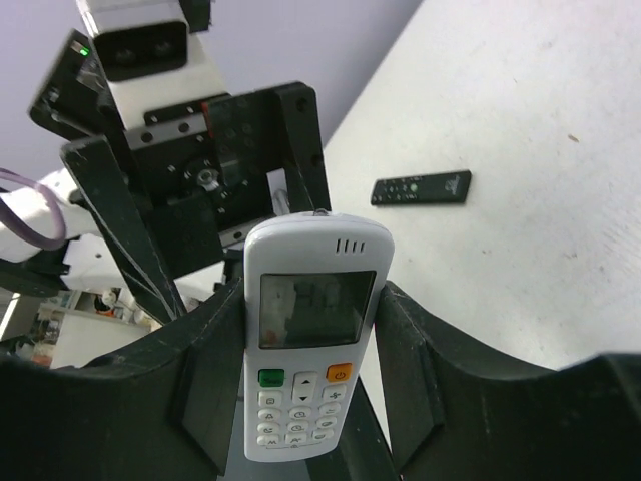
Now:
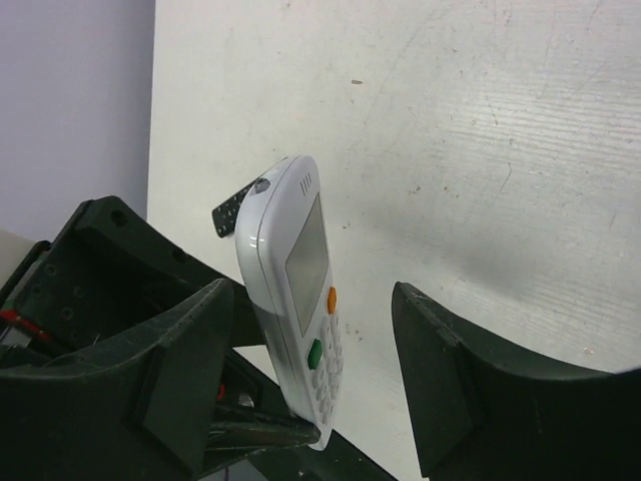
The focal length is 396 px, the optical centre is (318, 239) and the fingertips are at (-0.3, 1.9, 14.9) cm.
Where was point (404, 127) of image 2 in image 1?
[594, 198]
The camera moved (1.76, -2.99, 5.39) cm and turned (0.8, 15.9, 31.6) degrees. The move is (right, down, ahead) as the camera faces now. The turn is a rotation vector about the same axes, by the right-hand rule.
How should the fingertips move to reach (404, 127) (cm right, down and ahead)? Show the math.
In image 1: (594, 198)
Lens distortion: small, but the parallax is too slight for a reliable depth
Depth by eye ≈ 32.5 cm
Right of the camera = (x - centre x) · depth / focal length = (404 - 318) · 32.5 / 396 = 7.1 cm
Down from the camera = (y - centre y) · depth / focal length = (127 - 239) · 32.5 / 396 = -9.2 cm
Offset = (right, down, depth) - fingertips = (7.1, -9.2, 32.5) - (-0.3, 1.9, 14.9) = (7.4, -11.1, 17.6) cm
Between the fingers? no
